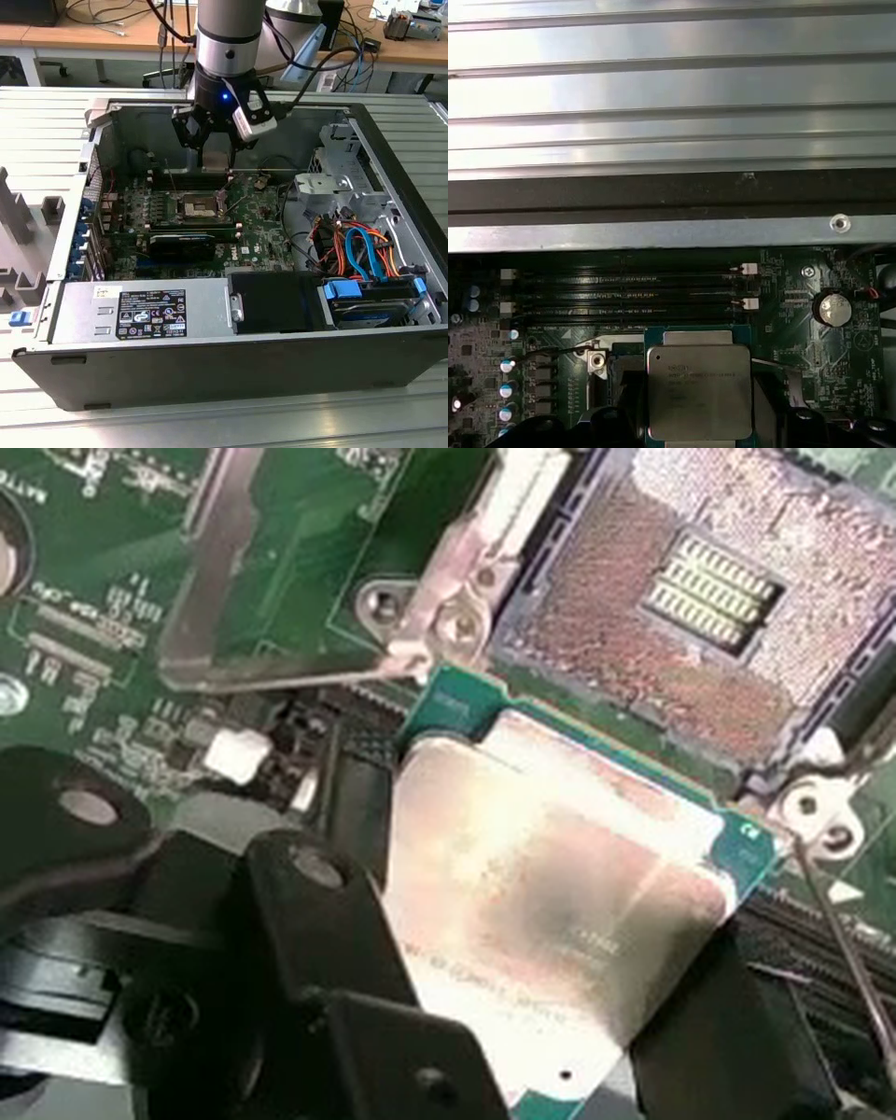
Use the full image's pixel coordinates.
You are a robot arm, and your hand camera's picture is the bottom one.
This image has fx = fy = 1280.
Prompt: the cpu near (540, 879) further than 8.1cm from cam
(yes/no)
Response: yes

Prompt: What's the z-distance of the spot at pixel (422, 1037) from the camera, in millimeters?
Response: 94

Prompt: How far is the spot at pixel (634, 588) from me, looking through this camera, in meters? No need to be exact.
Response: 0.21

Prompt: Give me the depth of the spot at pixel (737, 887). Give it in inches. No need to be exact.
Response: 6

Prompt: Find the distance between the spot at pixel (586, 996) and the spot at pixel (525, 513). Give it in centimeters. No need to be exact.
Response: 8

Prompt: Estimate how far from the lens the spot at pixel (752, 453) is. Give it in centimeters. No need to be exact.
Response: 20

